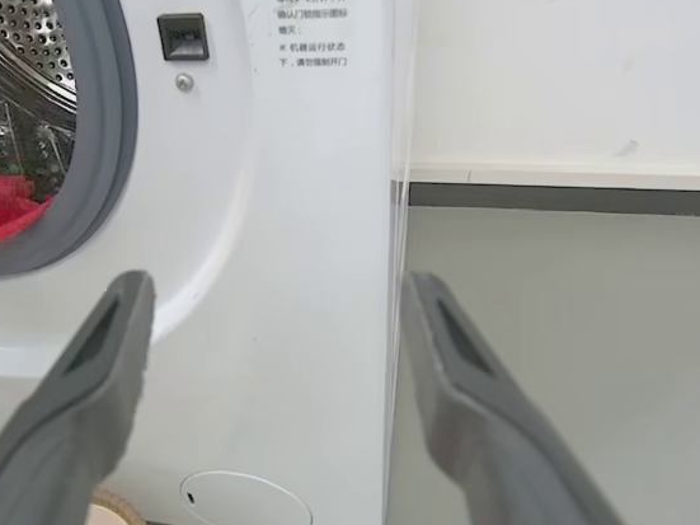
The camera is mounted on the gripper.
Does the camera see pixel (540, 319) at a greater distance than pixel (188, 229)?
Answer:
yes
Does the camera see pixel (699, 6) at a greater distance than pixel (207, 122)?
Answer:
yes
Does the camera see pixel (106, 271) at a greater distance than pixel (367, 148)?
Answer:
yes
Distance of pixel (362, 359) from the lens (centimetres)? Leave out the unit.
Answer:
39.3
